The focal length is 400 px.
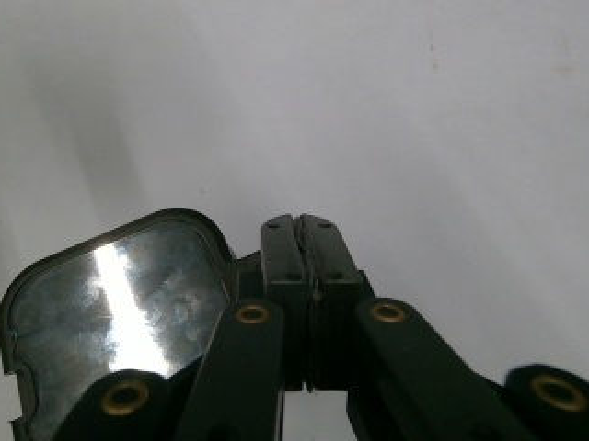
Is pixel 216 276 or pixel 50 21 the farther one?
pixel 50 21

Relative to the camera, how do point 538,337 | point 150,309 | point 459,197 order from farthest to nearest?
point 459,197, point 538,337, point 150,309

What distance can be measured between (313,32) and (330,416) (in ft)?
0.73

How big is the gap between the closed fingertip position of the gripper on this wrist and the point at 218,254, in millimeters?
25

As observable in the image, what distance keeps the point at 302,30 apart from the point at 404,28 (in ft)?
0.21

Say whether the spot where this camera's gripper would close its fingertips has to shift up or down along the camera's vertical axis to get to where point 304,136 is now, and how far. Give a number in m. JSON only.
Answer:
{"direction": "up", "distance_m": 0.054}

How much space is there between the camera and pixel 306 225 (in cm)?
10.6

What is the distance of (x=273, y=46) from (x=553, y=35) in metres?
0.17

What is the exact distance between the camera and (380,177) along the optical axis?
222mm

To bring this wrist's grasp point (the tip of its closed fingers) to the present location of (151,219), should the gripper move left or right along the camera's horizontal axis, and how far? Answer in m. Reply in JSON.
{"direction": "left", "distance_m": 0.045}

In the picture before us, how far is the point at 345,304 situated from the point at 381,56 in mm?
211

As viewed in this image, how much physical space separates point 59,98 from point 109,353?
201 millimetres

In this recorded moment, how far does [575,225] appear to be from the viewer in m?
0.21

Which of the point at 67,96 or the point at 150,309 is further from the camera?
the point at 67,96

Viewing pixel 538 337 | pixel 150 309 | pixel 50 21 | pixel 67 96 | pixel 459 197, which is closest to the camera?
pixel 150 309

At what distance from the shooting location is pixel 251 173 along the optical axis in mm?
224

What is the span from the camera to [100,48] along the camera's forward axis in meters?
0.26

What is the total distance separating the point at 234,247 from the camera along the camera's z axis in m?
0.21

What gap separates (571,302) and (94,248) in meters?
0.21

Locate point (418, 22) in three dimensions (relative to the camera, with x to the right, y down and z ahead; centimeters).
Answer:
(7.7, -12.4, 25.6)

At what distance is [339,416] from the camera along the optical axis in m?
0.18

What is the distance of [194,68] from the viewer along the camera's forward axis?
24.8 centimetres

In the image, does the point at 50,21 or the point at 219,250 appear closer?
the point at 219,250

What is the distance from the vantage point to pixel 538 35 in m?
0.25

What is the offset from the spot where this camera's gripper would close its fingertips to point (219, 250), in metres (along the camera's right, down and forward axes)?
(-0.023, 0.003, 0.010)

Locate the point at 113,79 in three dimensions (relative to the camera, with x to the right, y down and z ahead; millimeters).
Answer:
(-116, -90, 247)

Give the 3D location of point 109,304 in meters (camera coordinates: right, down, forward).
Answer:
(-0.055, 0.025, 0.114)
